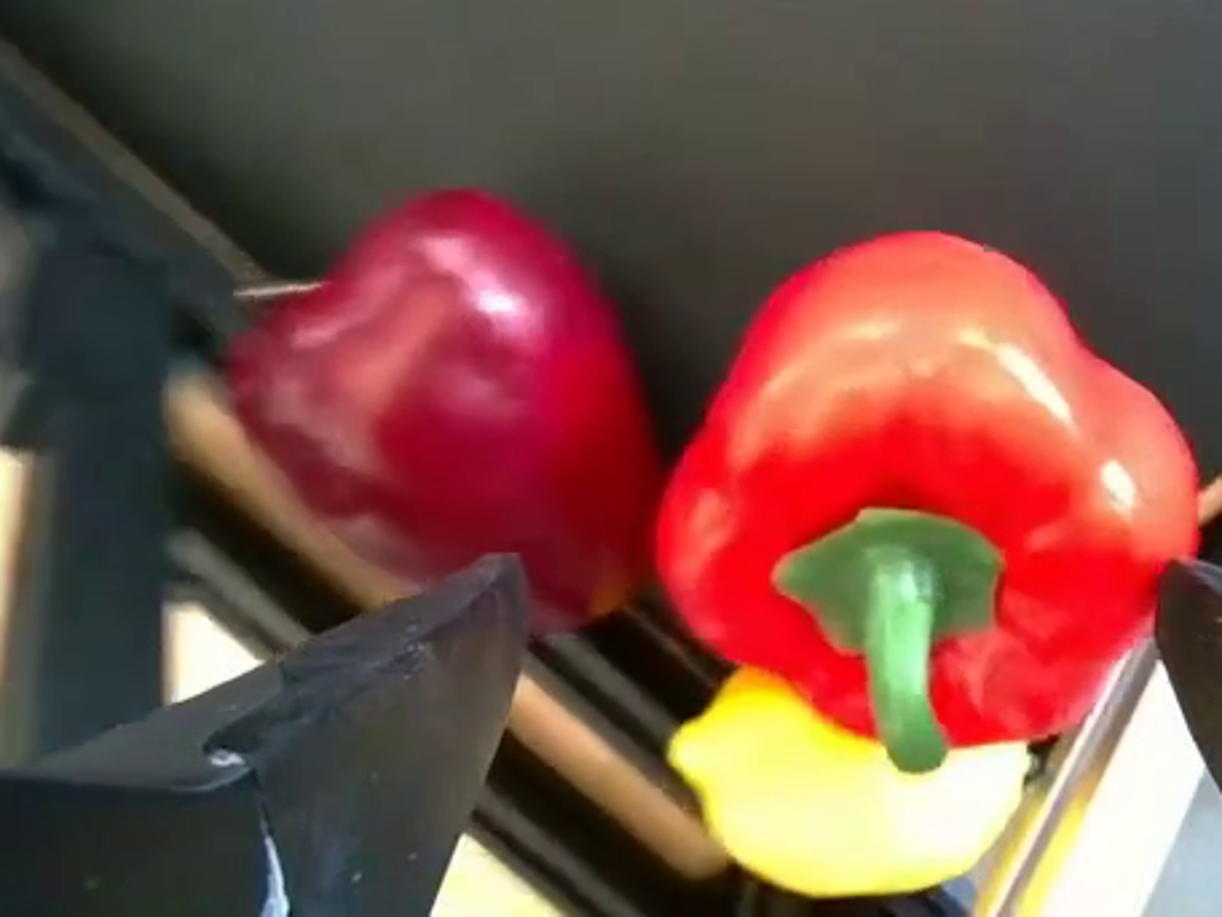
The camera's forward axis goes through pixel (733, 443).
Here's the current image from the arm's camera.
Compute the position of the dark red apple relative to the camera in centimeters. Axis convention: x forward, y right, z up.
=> (13.4, -4.4, 0.8)
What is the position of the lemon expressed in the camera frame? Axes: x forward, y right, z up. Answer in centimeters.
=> (15.6, 2.1, -6.2)
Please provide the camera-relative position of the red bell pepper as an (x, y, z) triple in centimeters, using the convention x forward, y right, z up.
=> (10.6, 2.3, -0.7)
